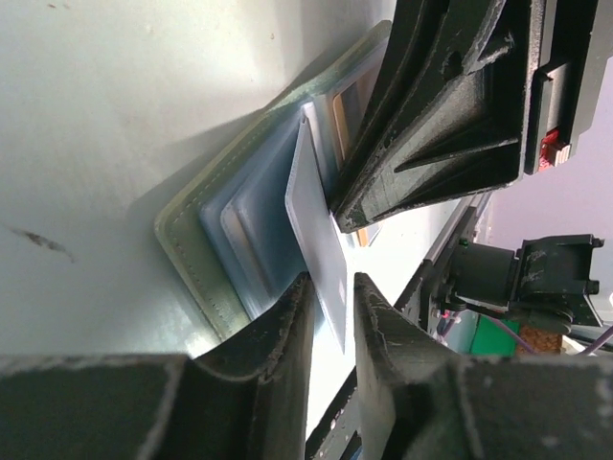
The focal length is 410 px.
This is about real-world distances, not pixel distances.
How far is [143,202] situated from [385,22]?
164 mm

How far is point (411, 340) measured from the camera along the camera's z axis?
3.27 inches

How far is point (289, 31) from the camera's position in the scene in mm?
151

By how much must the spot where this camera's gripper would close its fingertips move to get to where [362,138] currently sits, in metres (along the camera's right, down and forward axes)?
(0.013, -0.055, 0.016)

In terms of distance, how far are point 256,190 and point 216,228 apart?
18 millimetres

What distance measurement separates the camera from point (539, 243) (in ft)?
1.31

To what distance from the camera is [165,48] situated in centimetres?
10.9

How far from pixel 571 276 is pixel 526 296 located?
0.04m

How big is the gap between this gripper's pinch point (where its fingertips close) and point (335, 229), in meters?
0.05

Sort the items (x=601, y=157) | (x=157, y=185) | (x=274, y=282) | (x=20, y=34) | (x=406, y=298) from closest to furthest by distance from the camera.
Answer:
1. (x=20, y=34)
2. (x=157, y=185)
3. (x=274, y=282)
4. (x=406, y=298)
5. (x=601, y=157)

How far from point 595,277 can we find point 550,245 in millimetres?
53

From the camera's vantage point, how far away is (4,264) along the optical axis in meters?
0.09

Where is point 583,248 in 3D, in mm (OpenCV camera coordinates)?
(262, 18, 367)

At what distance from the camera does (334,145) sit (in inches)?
6.94

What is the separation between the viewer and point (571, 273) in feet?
1.18

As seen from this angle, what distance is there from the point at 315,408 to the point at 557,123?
186mm

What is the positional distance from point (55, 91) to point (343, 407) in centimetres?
23.6

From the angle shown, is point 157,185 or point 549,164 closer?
point 157,185

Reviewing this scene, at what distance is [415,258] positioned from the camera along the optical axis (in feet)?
1.14

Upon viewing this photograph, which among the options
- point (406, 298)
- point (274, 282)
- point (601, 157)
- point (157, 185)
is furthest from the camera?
point (601, 157)

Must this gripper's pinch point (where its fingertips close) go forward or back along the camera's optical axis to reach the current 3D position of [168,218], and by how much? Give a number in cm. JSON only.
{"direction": "back", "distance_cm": 3.3}

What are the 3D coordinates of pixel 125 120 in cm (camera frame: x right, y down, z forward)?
(-4.4, -2.7, 10.4)

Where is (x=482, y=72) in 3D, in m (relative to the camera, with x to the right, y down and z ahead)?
(0.064, -0.058, 0.145)

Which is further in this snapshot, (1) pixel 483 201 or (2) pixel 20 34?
(1) pixel 483 201

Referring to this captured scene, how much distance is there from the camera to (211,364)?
7.5cm

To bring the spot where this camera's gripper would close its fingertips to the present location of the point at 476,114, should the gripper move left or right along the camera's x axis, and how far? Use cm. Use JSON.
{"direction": "right", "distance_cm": 5.8}

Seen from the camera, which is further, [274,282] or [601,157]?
[601,157]
